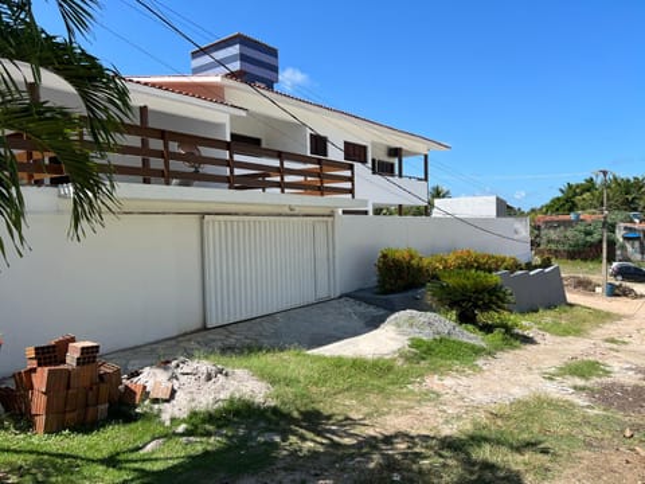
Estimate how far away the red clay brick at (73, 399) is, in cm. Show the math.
Edge pixels: (73, 389), (73, 410)
Physical span: about 22.0 cm
Apparent span = 410 - 389 = 21 px
Focal length: about 490 px
Distance = focal length * physical span / apparent span = 490 * 22.0 / 21 = 513.3 cm
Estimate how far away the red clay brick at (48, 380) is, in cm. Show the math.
Edge pixels: (31, 379), (69, 379)
Physical span: about 37.8 cm
Apparent span = 69 - 31 = 38 px
Distance = focal length * physical span / apparent span = 490 * 37.8 / 38 = 487.4 cm
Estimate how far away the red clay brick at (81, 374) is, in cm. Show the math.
Edge pixels: (70, 376), (97, 376)
Physical span: about 29.2 cm
Apparent span = 97 - 70 = 27 px
Distance = focal length * physical span / apparent span = 490 * 29.2 / 27 = 529.9 cm
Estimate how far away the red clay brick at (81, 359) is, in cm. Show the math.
Edge pixels: (65, 360), (97, 360)
Physical span: about 34.3 cm
Apparent span = 97 - 65 = 32 px
Distance = focal length * physical span / apparent span = 490 * 34.3 / 32 = 525.2 cm
